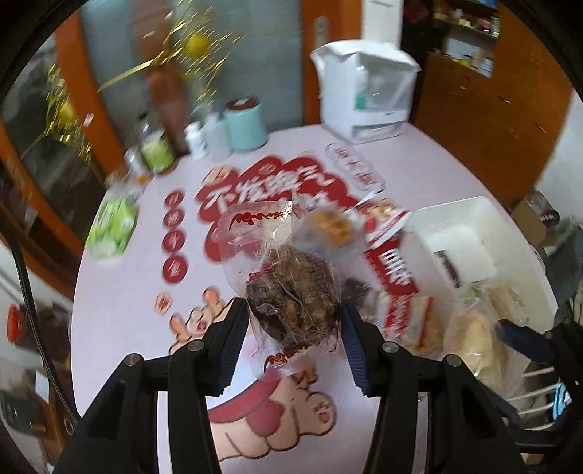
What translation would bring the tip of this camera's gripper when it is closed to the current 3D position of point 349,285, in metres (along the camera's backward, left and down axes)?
(-0.200, -0.091, 0.023)

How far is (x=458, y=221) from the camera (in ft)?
1.267

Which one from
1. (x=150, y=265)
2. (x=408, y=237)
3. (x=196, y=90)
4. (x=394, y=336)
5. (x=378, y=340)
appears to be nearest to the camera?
(x=378, y=340)

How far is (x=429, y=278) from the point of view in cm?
29.3

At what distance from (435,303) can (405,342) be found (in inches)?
3.33

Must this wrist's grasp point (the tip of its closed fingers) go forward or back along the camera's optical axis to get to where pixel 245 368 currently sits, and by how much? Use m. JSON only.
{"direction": "forward", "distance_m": 0.151}

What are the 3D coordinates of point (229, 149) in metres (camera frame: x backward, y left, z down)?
(-0.571, 0.170, -0.275)

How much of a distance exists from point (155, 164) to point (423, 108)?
7.808 ft

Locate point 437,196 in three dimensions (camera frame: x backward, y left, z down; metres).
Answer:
(-0.466, -0.372, -0.128)

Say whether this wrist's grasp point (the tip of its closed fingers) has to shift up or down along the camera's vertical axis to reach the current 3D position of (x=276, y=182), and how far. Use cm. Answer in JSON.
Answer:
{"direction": "up", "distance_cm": 18.5}

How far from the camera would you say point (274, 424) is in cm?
23.3

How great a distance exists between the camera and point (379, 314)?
29.3 centimetres

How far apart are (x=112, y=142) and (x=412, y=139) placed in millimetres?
978

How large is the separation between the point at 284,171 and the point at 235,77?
0.345 metres

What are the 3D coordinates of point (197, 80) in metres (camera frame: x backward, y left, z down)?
(-0.460, 0.259, -0.467)

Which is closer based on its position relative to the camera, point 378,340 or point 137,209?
point 378,340

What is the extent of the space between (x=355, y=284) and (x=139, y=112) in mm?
715

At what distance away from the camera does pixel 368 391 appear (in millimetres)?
61

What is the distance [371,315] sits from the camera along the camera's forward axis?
314 mm

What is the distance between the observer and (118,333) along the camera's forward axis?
0.303m

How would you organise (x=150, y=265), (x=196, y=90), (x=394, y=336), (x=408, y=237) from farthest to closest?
1. (x=196, y=90)
2. (x=150, y=265)
3. (x=408, y=237)
4. (x=394, y=336)

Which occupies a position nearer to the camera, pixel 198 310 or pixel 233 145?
pixel 198 310

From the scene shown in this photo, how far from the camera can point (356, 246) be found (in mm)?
355

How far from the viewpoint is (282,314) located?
0.337ft

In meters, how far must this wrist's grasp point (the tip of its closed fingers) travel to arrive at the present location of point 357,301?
0.220

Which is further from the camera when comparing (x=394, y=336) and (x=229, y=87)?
(x=229, y=87)

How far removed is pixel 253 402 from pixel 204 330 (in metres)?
0.133
